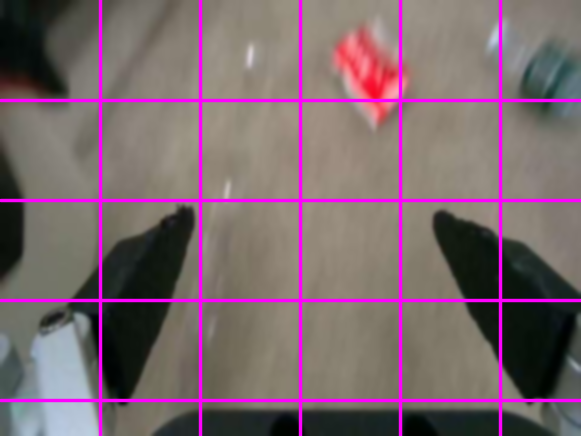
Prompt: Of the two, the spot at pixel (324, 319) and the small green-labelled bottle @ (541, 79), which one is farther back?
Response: small green-labelled bottle @ (541, 79)

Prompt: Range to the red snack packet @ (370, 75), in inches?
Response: 20

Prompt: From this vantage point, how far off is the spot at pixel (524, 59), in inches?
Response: 21

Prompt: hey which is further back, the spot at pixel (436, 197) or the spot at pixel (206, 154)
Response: spot at pixel (206, 154)

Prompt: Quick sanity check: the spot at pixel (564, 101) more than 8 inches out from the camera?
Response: yes

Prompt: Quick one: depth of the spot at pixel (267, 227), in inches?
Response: 17

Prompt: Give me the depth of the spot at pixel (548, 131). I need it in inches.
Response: 18

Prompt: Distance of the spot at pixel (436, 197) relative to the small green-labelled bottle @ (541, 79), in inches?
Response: 8

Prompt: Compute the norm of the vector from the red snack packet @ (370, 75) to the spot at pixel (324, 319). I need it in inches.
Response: 13

